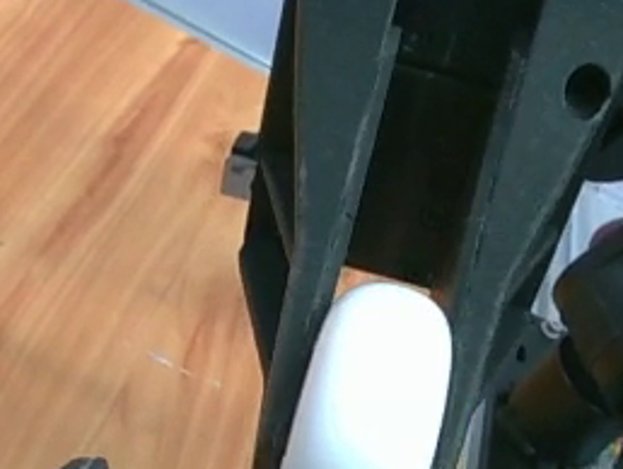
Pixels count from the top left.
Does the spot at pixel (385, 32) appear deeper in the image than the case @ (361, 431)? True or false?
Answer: true
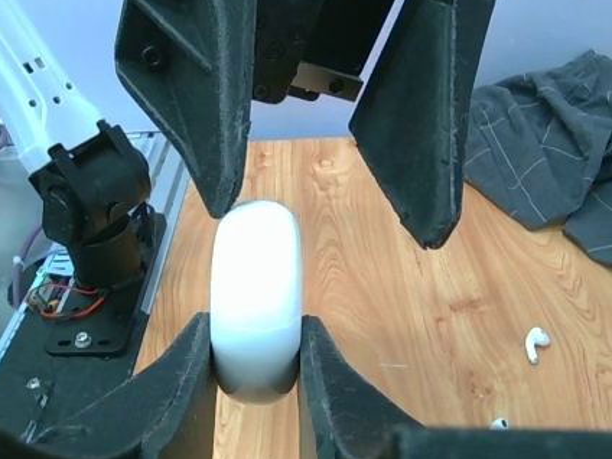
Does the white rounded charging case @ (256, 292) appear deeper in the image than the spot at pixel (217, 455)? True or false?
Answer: false
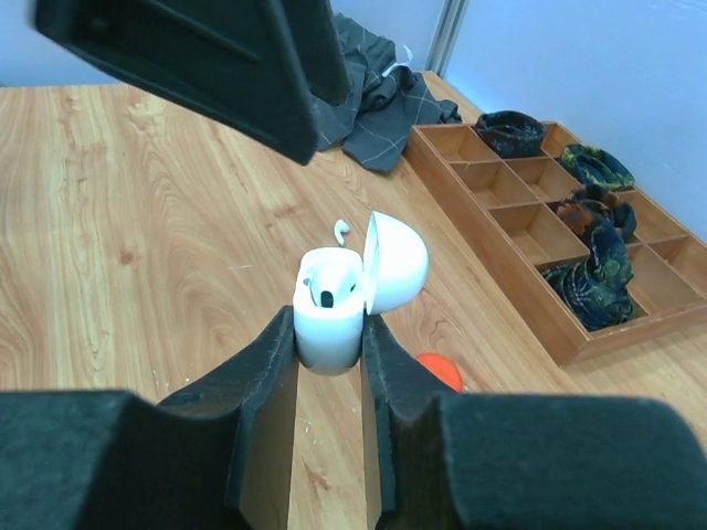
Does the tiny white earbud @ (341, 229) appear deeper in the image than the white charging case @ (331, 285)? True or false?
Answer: true
